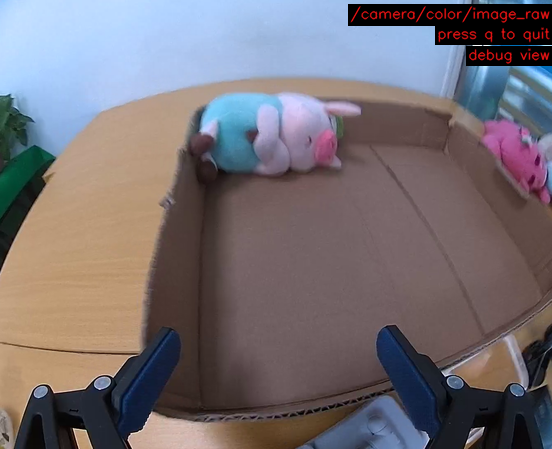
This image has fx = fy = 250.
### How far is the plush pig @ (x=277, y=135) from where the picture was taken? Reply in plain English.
265 millimetres from the camera.

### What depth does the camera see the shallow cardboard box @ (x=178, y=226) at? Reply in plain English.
Roughly 178 millimetres from the viewpoint.

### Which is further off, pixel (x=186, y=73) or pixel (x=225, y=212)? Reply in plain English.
Probably pixel (x=186, y=73).

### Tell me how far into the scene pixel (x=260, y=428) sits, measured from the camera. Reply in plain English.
Looks like 133 millimetres.

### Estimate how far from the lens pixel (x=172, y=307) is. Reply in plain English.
142 millimetres from the camera.

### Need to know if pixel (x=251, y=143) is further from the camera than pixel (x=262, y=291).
yes

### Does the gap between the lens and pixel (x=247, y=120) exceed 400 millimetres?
no

